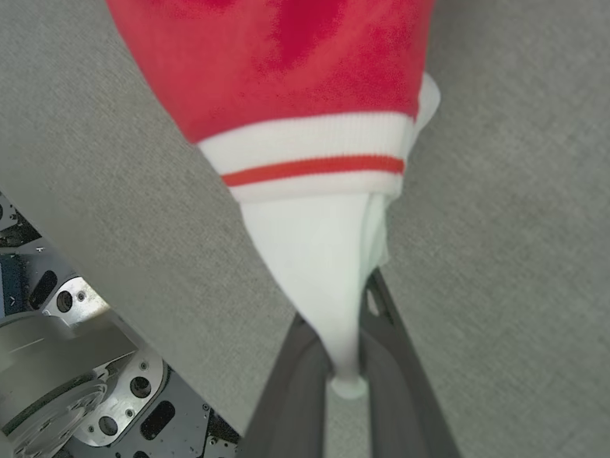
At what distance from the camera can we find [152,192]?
0.199 m

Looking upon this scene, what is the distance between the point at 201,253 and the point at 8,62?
0.504ft

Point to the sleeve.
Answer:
(320, 273)

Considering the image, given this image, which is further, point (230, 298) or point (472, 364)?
point (230, 298)

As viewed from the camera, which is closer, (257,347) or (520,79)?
(520,79)

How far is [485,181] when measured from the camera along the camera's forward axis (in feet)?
0.500

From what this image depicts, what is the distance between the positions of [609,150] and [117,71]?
0.742ft

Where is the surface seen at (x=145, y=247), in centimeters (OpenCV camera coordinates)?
(-8.2, 1.0, 20.5)

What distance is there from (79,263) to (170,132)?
0.302 ft

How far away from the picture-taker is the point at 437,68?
6.12 inches

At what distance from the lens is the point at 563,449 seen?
150mm

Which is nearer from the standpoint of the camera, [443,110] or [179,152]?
[443,110]

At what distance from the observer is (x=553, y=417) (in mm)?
150

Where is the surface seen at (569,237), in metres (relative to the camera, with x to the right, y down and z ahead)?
(0.109, 0.003, 0.145)

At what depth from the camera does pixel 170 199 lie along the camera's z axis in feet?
0.646

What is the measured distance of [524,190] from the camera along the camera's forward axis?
0.149 m

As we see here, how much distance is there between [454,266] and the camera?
15.8 centimetres

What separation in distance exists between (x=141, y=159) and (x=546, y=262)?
0.195 meters
